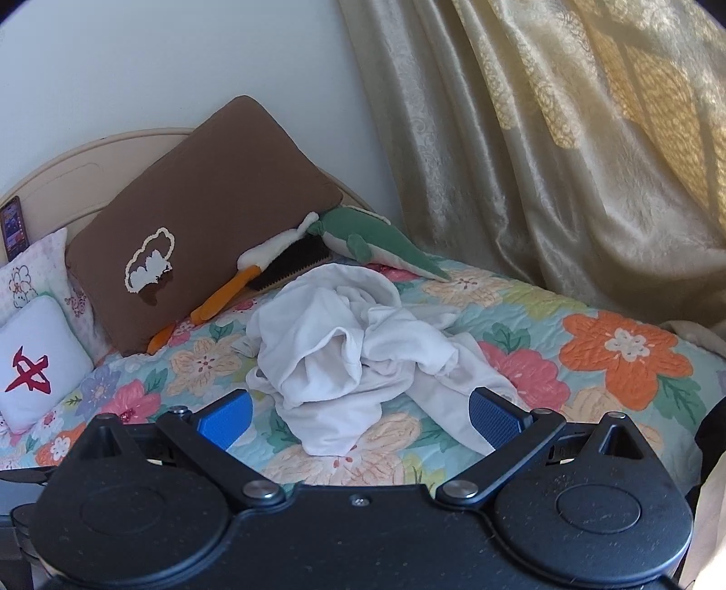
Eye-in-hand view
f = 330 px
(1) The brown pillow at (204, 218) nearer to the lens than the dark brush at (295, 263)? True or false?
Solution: True
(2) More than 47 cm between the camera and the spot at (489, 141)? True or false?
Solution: True
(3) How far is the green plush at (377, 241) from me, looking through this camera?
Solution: Around 64.1 cm
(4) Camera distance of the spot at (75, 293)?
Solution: Around 61.9 cm
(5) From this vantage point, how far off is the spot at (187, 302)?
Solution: Around 67.1 cm
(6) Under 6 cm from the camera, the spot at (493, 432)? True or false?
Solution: False
